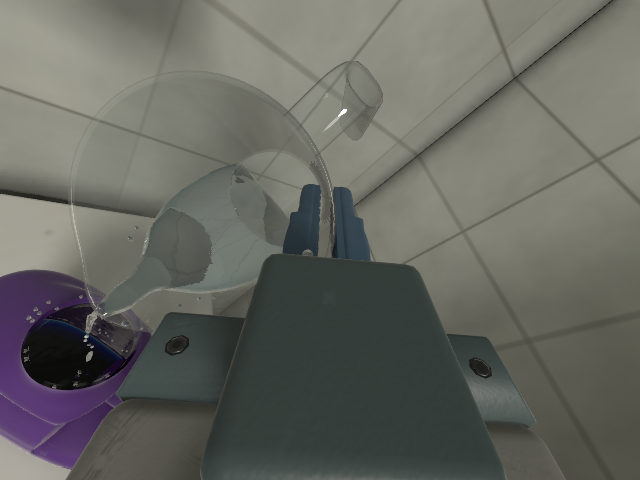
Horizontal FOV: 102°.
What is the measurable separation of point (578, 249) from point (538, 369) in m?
0.19

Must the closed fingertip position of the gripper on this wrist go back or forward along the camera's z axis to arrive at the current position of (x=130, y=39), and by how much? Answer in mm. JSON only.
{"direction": "forward", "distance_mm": 112}

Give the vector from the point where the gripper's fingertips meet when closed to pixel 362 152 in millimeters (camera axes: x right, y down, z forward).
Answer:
(82, -149, 358)

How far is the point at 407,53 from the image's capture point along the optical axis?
372 mm

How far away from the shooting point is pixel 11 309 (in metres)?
0.16

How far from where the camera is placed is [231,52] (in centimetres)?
31.3

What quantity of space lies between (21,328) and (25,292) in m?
0.03

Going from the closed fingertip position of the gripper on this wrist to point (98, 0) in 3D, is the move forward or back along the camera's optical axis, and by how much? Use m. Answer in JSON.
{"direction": "forward", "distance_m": 0.081}

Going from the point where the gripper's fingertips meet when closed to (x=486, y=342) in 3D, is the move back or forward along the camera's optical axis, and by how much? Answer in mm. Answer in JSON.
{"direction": "back", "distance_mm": 102}

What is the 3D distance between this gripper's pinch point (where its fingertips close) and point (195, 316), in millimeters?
118

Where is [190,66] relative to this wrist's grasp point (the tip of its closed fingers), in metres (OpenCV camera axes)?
(-0.160, -0.183, 0.148)

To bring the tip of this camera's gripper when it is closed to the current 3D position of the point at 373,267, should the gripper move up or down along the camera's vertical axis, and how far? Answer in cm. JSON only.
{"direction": "down", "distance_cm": 3.2}

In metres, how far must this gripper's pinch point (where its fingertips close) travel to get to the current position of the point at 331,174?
0.41

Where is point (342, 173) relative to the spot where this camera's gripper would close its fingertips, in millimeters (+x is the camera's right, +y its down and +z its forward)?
(45, -117, 399)

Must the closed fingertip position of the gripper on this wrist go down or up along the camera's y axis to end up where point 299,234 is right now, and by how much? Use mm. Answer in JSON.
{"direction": "down", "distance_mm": 25}

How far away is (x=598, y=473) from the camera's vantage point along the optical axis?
0.34m

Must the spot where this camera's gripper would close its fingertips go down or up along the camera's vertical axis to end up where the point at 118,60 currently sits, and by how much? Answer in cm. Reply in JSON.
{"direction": "up", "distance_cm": 17.4}

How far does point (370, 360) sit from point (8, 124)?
0.50 meters

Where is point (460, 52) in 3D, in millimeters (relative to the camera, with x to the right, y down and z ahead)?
(211, -282, 392)

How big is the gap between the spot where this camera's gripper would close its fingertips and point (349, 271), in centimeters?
12.3
